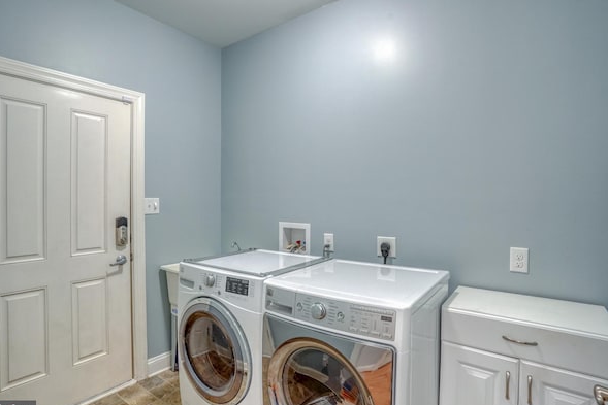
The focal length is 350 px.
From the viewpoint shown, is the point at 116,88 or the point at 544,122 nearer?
the point at 544,122

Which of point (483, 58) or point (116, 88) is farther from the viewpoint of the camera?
point (116, 88)

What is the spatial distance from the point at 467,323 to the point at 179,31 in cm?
272

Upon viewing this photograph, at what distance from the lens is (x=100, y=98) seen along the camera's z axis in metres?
2.20

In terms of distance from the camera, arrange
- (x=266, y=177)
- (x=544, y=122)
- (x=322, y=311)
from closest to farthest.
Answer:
(x=322, y=311), (x=544, y=122), (x=266, y=177)

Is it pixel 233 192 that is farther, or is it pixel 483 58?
pixel 233 192

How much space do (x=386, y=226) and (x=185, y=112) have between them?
1.76 m

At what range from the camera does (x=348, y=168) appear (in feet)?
7.42

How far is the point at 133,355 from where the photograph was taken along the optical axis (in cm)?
241

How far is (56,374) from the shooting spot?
2.01 m

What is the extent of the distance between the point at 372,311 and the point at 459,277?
32.8 inches

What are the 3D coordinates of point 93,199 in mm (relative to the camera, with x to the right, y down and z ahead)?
(-1334, -19, 2169)

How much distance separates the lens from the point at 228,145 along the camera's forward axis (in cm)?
293

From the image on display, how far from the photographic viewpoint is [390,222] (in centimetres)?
210

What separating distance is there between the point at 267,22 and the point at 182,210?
1.56 m

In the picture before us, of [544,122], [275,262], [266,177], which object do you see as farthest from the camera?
[266,177]

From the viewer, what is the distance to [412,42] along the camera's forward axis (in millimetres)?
2008

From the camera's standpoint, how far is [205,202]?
286 cm

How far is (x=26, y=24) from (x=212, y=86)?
4.19 feet

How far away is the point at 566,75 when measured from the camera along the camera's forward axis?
161 cm

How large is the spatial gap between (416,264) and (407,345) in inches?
33.1

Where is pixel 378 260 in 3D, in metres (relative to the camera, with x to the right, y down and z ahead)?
(0.45, 0.36, 2.15)

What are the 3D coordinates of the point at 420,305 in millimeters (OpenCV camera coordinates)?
(452, 401, 1361)
